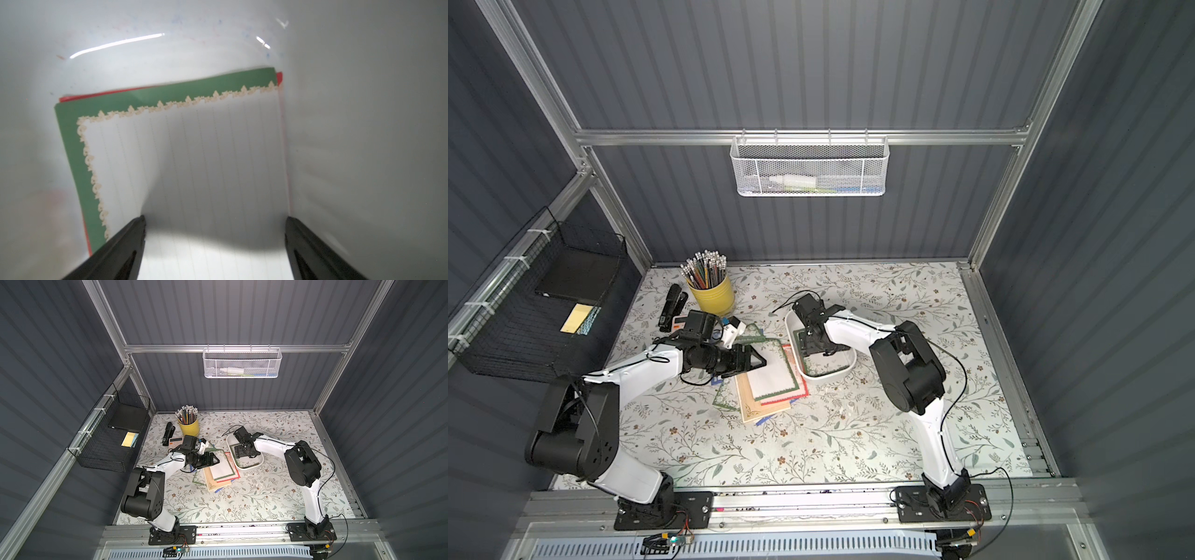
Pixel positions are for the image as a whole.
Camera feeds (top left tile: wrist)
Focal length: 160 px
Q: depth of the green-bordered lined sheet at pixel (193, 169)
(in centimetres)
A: I'd estimate 9.5 centimetres.
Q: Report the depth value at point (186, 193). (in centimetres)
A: Point (186, 193) sits about 9.6 centimetres away.
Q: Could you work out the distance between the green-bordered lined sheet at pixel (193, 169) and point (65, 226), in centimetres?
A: Estimated: 8.4 centimetres.
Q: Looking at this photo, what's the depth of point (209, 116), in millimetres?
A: Roughly 93 millimetres.
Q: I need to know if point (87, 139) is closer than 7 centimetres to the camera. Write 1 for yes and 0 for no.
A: 0
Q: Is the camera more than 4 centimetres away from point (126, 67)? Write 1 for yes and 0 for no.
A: 1
